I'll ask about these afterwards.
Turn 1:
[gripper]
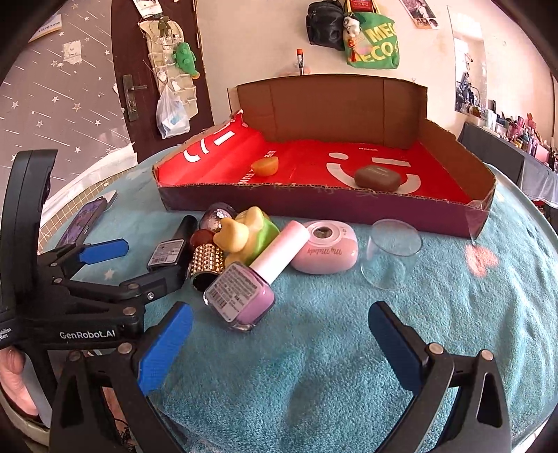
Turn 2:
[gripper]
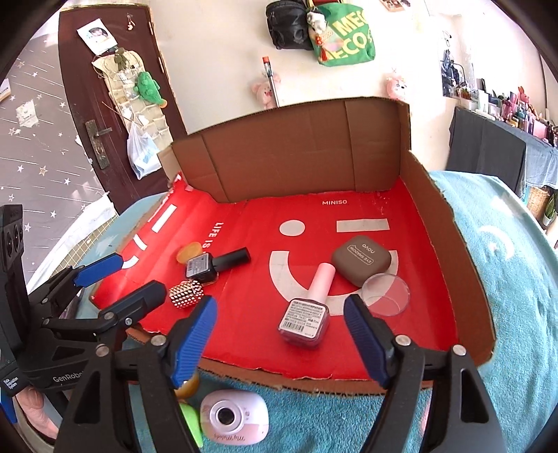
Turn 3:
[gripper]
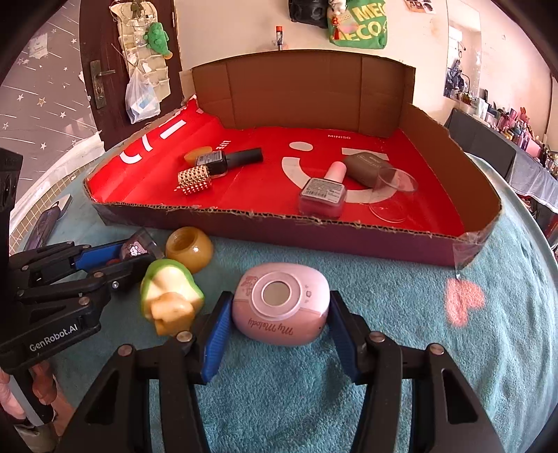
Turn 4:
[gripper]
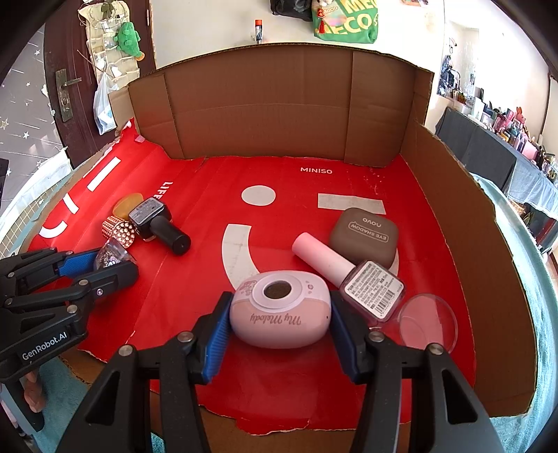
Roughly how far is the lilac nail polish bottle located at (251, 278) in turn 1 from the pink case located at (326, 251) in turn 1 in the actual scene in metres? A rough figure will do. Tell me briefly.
They're about 0.05 m apart.
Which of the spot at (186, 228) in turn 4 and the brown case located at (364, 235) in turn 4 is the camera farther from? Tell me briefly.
The spot at (186, 228) in turn 4, it's more distant.
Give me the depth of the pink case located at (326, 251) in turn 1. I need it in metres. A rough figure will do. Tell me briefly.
Maybe 0.14 m.
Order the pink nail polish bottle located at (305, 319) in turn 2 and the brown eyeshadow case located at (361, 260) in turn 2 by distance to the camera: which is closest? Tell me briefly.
The pink nail polish bottle is nearer the lens.
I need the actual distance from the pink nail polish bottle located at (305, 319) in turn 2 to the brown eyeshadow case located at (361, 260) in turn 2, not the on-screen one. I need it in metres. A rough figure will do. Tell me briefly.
~0.07 m
